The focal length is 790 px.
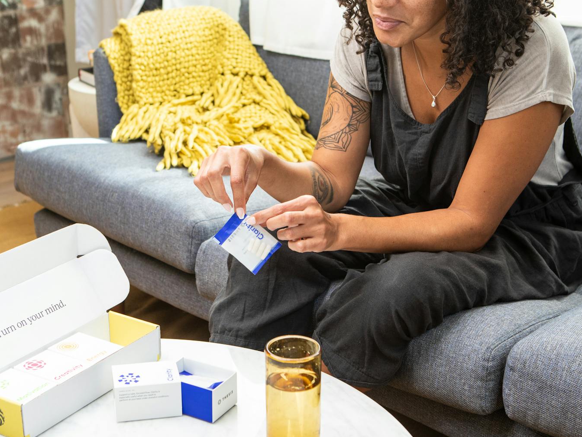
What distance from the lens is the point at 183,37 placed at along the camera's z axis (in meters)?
2.17

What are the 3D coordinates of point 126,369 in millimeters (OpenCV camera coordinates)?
(-202, 185, 953)

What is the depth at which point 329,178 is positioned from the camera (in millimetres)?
1489

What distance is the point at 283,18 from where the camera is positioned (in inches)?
91.0

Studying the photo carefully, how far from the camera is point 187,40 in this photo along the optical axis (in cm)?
218

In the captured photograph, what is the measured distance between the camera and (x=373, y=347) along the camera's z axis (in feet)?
3.97

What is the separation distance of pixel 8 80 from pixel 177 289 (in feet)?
6.85

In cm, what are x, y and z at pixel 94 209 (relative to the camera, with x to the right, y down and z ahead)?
(-48, -2, 191)

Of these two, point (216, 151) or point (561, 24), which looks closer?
point (216, 151)

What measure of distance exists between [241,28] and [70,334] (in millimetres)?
1469

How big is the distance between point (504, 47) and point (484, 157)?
0.18 m

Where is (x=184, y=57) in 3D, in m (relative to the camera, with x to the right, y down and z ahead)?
(-0.30, -0.45, 2.18)

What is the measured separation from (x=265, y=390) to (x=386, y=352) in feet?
1.15

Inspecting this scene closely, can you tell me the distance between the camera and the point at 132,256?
6.27 feet

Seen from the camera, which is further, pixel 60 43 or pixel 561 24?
pixel 60 43

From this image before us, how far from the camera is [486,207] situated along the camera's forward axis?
1302 mm

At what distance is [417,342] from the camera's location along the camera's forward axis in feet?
4.06

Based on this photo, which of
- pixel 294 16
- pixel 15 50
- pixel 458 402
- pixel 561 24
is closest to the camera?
pixel 458 402

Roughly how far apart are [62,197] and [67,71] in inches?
72.6

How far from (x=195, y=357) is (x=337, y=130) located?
0.62 meters

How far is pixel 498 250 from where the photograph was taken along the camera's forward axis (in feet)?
4.42

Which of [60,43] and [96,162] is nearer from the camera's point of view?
[96,162]

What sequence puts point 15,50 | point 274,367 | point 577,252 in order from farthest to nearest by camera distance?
point 15,50 → point 577,252 → point 274,367
